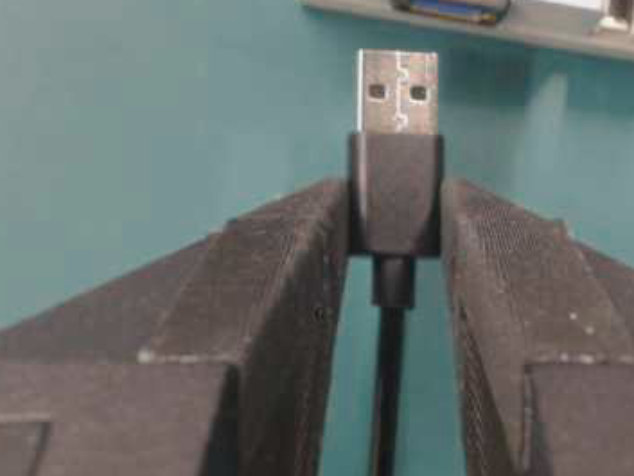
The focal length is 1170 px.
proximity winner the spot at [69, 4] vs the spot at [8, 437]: the spot at [8, 437]
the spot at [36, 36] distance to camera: 197 millimeters
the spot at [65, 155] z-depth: 194 millimeters
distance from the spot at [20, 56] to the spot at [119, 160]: 24 millimeters
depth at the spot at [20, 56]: 196 millimeters
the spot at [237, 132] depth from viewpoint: 198 millimeters
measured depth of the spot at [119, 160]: 195 millimeters
